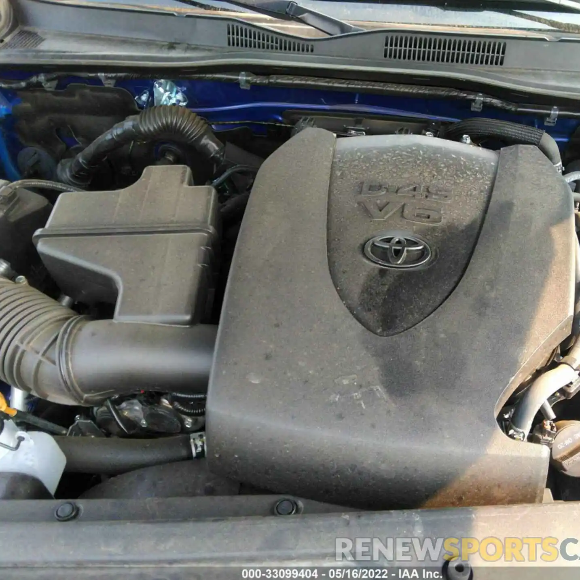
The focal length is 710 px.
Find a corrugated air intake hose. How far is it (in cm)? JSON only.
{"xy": [144, 131], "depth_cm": 133.6}
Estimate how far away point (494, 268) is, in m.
1.027
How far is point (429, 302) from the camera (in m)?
1.003
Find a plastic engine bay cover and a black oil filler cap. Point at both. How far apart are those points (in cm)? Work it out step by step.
Plastic engine bay cover: pixel (390, 321), depth ≈ 98.3 cm
Black oil filler cap: pixel (576, 449), depth ≈ 98.3 cm
Offset in the image plane ≈ 31.4 cm
Depth offset = 98.3 - 98.3 = 0.0 cm
Distance = sqrt(offset in the image plane^2 + depth offset^2) = sqrt(31.4^2 + 0.0^2) = 31.4 cm
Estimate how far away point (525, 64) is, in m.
1.400
